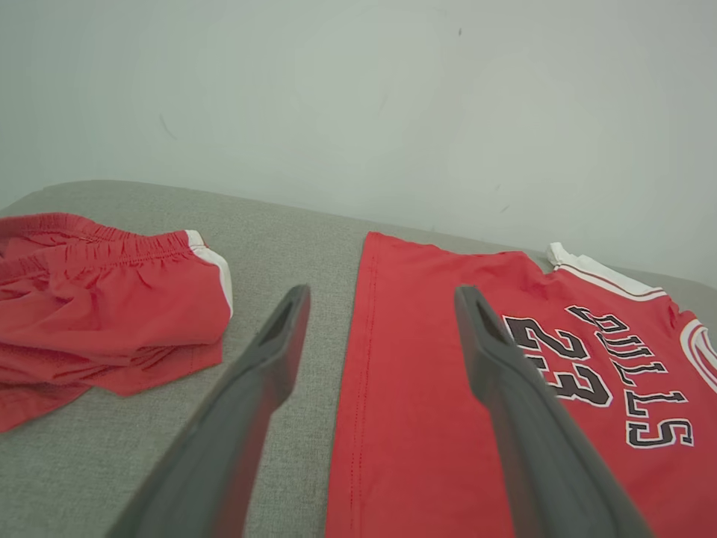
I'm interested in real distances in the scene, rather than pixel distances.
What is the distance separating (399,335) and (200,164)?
46.8cm

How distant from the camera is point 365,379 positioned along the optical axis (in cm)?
25.1

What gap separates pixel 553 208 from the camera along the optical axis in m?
0.65

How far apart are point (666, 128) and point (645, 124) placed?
0.141ft

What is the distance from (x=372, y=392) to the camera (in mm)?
244

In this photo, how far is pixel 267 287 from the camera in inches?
12.12

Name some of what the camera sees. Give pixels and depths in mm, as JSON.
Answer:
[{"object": "red jersey", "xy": [408, 418], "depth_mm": 235}]

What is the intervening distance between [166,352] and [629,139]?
0.72 m

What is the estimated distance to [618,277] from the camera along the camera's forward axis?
17.99 inches

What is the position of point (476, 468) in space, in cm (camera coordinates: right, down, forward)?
(7.2, 12.2, 22.0)

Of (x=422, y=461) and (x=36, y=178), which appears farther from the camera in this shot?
(x=36, y=178)

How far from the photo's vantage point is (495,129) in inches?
22.12

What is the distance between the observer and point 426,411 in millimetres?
242

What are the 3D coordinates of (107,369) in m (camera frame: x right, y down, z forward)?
(-0.142, 0.057, 0.210)

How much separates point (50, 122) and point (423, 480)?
27.36 inches

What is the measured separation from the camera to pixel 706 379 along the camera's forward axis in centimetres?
32.4

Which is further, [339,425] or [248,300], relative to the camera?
[248,300]

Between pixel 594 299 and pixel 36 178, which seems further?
pixel 36 178
